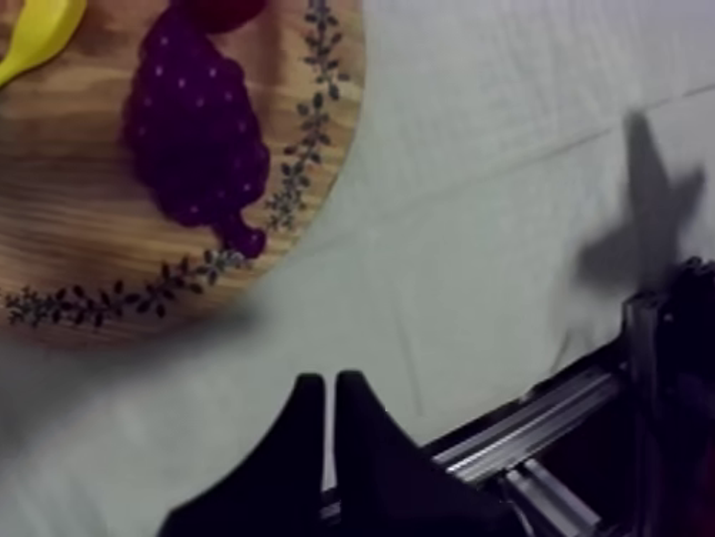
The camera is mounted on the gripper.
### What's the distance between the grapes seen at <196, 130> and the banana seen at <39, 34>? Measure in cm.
10.5 centimeters

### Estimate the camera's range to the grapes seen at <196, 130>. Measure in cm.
24.9 centimeters

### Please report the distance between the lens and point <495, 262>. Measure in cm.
37.4 centimeters

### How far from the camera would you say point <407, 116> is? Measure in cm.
33.5 centimeters

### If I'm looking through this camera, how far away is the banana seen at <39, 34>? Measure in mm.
233 millimeters

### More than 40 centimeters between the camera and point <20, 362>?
No

